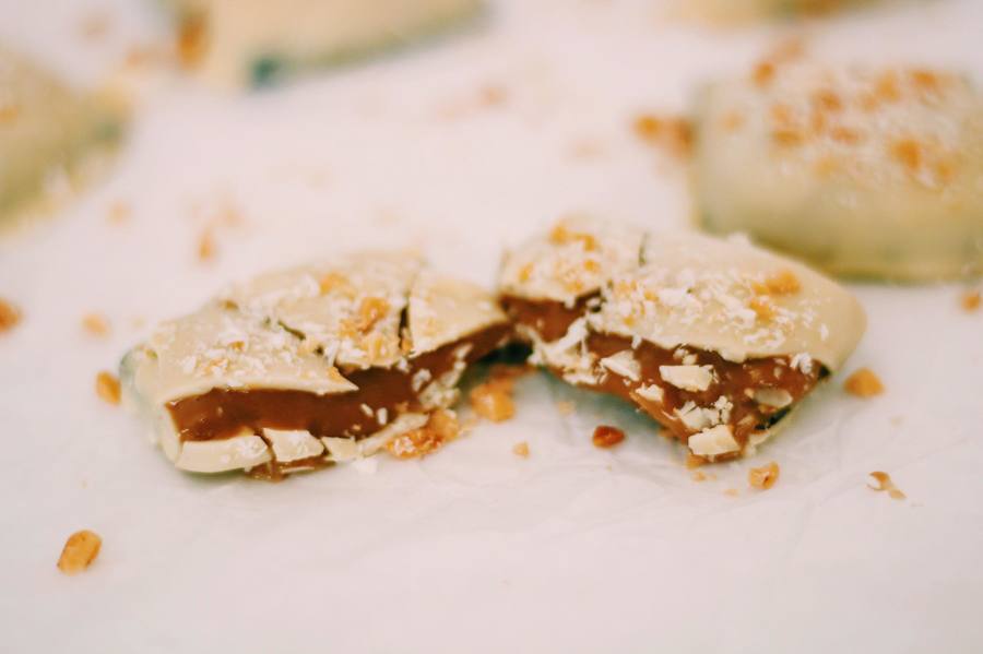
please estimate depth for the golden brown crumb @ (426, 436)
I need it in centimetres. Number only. 12.8
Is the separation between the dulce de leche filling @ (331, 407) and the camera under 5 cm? no
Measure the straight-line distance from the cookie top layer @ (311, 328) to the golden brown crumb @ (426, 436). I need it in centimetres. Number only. 1.6
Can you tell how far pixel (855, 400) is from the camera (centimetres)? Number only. 13.1
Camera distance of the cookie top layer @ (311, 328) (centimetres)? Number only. 12.7
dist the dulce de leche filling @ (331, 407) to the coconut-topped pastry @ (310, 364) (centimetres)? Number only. 0.5
